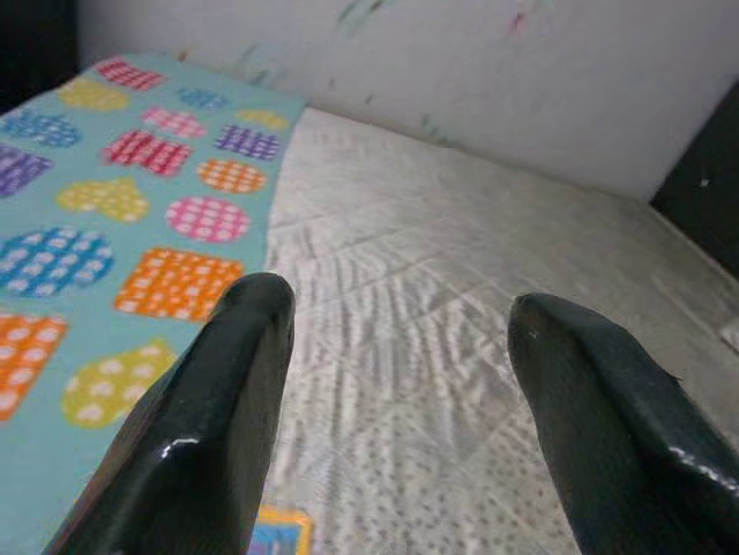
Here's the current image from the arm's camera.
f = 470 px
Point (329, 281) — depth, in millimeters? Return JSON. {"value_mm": 713}
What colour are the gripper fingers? The gripper fingers are black.
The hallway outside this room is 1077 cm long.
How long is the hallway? The hallway is 1077 cm long.
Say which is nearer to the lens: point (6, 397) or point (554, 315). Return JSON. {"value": "point (554, 315)"}
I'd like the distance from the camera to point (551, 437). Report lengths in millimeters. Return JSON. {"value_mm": 85}
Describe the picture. Two dark gripper fingers reach over a pale patterned cloth beside a light blue mat with colourful printed shapes, with a marked pale wall behind.
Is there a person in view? No, nobody is visible.
